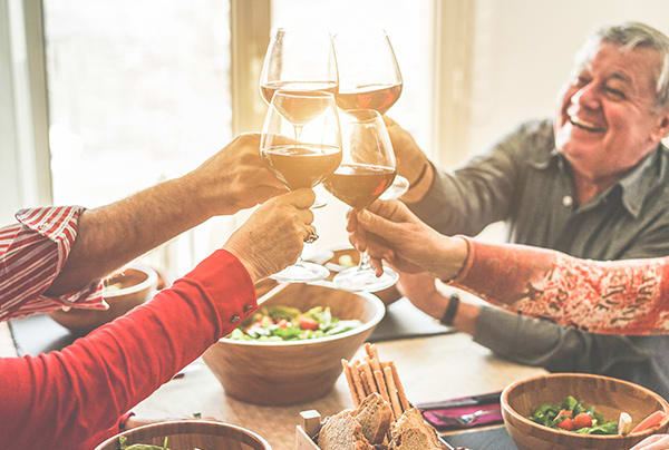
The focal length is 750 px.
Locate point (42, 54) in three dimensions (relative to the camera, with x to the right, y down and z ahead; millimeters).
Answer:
(-1164, -683, 2984)

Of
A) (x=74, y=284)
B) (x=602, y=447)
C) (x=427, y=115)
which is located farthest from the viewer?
(x=427, y=115)

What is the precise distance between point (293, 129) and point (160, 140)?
2.42 m

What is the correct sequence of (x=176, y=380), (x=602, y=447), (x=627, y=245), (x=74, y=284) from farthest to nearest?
(x=627, y=245)
(x=176, y=380)
(x=74, y=284)
(x=602, y=447)

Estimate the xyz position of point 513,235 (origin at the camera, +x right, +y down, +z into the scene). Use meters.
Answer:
(0.58, 0.03, 2.41)

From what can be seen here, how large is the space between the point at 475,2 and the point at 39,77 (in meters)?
2.23

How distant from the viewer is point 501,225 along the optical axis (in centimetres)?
410

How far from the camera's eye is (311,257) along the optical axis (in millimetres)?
2217

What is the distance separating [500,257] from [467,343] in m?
0.40

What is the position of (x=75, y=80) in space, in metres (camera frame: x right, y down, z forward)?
(-1.09, -0.61, 3.14)

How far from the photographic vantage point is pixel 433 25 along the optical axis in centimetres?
398

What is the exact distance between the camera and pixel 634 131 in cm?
204

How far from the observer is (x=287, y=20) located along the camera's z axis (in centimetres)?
347

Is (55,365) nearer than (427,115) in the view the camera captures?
Yes

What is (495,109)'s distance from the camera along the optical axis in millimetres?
4027

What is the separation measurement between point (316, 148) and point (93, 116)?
7.79ft

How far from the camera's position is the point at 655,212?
202cm

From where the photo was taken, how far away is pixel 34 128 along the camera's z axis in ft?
10.00

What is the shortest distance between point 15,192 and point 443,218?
73.0 inches

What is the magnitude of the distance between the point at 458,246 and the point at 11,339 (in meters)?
1.15

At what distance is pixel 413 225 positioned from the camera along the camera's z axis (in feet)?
4.84

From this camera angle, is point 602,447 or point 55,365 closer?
point 55,365
